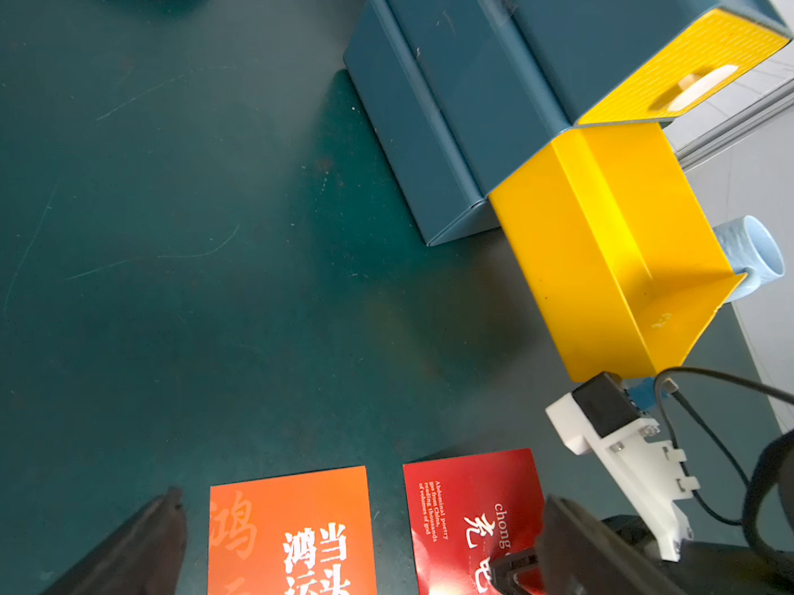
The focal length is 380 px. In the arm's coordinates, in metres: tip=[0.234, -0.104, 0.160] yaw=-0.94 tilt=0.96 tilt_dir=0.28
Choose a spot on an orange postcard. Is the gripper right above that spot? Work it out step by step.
Orange postcard: at (290, 564)
Spot straight below the gripper: (251, 502)
Offset right in the image: about 0.026 m
Offset up in the image: about -0.031 m
Image right, in the arm's axes = (cos(yaw), sin(yaw)) = (cos(-0.94), sin(-0.94)) = (0.590, -0.808)
Image up, in the arm's axes = (-sin(yaw), cos(yaw)) = (0.808, 0.590)
Move = offset right * image right + offset up * image up = 0.026 * (0.590, -0.808) + (-0.031) * (0.808, 0.590) = (-0.010, -0.039) m
Target = tip + move = (0.234, -0.104) + (-0.010, -0.039) = (0.224, -0.143) m
Length of the move = sqrt((-0.010)^2 + (-0.039)^2) = 0.040 m
Lined up (within 0.02 m)? 0.040 >= 0.02, so no
